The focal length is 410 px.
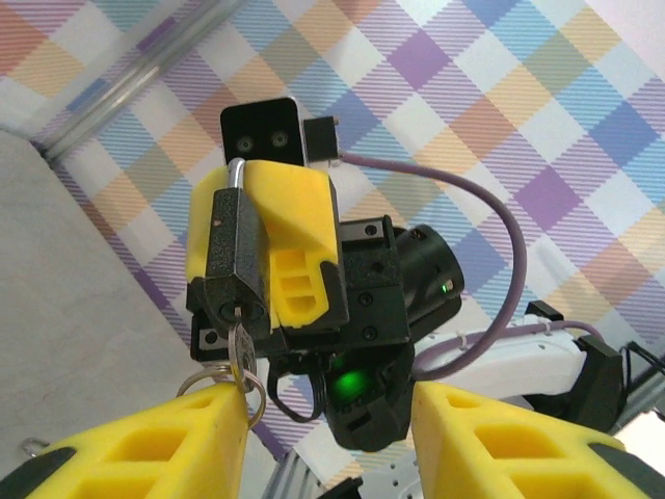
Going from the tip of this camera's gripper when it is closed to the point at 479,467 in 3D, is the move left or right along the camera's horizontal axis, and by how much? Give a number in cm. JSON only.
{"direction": "right", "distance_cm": 2.1}

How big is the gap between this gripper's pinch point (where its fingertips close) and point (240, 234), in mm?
46

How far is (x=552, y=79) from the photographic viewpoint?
2.443ft

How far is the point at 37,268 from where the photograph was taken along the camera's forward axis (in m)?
0.497

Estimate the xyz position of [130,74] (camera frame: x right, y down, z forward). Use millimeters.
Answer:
(-381, -343, 785)

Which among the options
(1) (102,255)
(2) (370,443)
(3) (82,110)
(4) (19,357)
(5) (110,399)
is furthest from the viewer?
(3) (82,110)

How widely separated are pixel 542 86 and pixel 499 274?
0.357 metres

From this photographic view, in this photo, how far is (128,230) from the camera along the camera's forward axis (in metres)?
0.795

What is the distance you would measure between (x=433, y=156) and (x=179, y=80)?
1.710 feet

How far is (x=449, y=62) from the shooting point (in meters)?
0.763

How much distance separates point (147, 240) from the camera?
79.0cm

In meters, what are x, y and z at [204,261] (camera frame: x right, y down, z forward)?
(-0.039, 0.003, 0.129)

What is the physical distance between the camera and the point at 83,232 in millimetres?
659

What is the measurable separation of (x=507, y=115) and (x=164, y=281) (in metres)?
0.715

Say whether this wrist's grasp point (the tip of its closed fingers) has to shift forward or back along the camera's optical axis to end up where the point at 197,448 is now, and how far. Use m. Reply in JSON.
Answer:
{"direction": "back", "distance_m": 0.029}

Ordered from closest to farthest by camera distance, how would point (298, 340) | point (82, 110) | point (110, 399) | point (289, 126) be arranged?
point (298, 340), point (289, 126), point (110, 399), point (82, 110)

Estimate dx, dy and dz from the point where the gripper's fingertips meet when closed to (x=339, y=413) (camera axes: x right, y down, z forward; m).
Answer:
(0.007, 0.069, 0.168)

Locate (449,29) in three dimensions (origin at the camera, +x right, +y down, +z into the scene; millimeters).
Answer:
(232, -419, 766)

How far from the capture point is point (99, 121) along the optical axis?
2.602ft

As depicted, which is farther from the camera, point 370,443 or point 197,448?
point 370,443

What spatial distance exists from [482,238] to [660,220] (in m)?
0.315

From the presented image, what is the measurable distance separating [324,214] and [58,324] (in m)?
0.452

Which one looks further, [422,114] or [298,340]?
[422,114]

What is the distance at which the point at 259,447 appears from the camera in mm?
645

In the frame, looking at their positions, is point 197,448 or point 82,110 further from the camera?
point 82,110

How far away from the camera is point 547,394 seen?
37.8 centimetres

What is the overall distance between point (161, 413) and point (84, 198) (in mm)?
865
